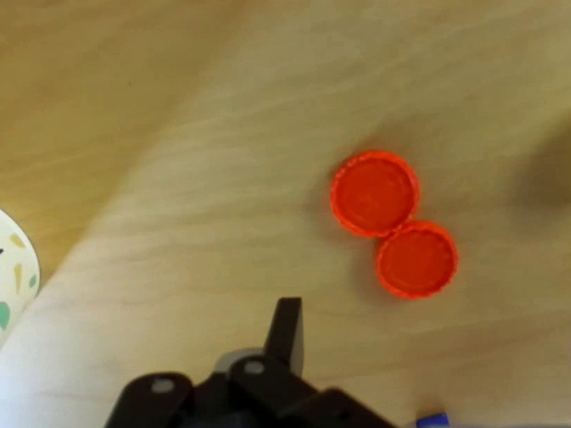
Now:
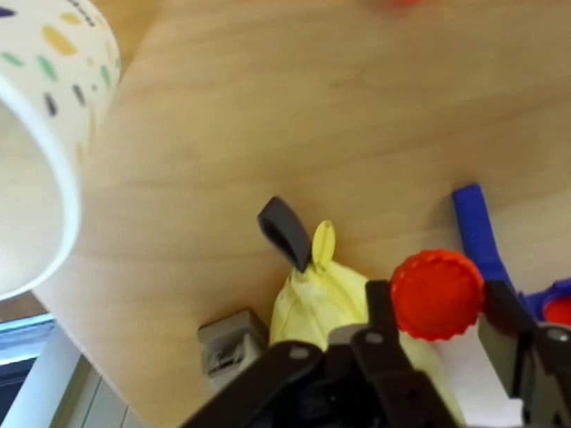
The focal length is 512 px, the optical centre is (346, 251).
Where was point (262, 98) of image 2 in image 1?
[202, 317]
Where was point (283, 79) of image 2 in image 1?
[226, 300]
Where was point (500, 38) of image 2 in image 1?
[471, 273]
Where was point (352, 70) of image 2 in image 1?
[305, 295]
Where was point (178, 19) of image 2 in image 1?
[109, 237]
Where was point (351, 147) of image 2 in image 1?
hidden
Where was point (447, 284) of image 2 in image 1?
out of view
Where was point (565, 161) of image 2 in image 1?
[547, 394]
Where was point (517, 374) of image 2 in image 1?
on the gripper
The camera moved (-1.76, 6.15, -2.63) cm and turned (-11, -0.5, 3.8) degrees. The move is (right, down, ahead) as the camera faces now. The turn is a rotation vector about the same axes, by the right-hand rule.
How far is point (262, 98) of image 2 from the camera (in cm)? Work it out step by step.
In image 1: (202, 317)
Lens distortion: small
Corrected for the turn = (202, 317) rotated by (11, 0.5, -3.8) degrees = (209, 227)
Shift in y = 227 − 98 = 129 px
Pixels from centre = 227 − 251 = -24 px
Depth = (focal length × move down − pixels from centre × move ahead) / shift = (512 × 6.15 − (-24) × (-2.63)) / 129 = (3148.8 − 63.12) / 129 = 3085.68 / 129 = 23.9 cm
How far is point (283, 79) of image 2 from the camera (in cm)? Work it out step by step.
In image 1: (226, 300)
Lens distortion: small
Corrected for the turn = (226, 300) rotated by (11, 0.5, -3.8) degrees = (231, 209)
Shift in y = 209 − 79 = 130 px
Pixels from centre = 209 − 251 = -42 px
Depth = (focal length × move down − pixels from centre × move ahead) / shift = (512 × 6.15 − (-42) × (-2.63)) / 130 = (3148.8 − 110.46) / 130 = 3038.34 / 130 = 23.4 cm
